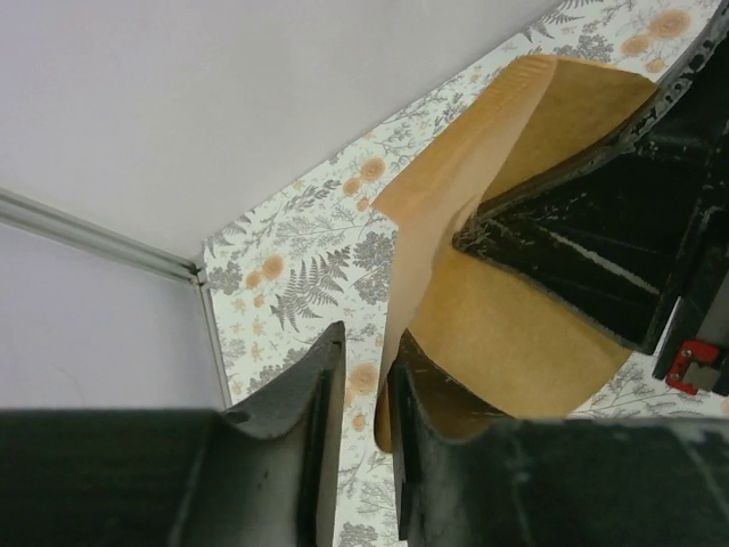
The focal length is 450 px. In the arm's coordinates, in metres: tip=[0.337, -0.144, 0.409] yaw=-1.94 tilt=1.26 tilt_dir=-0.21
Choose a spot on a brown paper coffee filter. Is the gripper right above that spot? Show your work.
Brown paper coffee filter: pixel (527, 356)
Spot straight below the gripper: (533, 406)
Error right in the picture ≈ 0.047 m
Error up in the picture ≈ -0.007 m (measured in the arm's xy plane; from this camera angle, the point appears above the landing spot)
Picture right, in the arm's axes = (cos(yaw), sin(yaw)) = (cos(-1.94), sin(-1.94)) = (-0.361, -0.933)
Picture up, in the arm's axes = (-sin(yaw), cos(yaw)) = (0.933, -0.361)
Move = error right × picture right + error up × picture up = 0.047 × (-0.361, -0.933) + (-0.007) × (0.933, -0.361) = (-0.023, -0.041) m
Goal = tip + move = (0.337, -0.144) + (-0.023, -0.041) = (0.314, -0.185) m
Length of the move = √((-0.023)² + (-0.041)²) = 0.047 m
Lined up (within 0.02 m)? 0.047 ≥ 0.02, so no
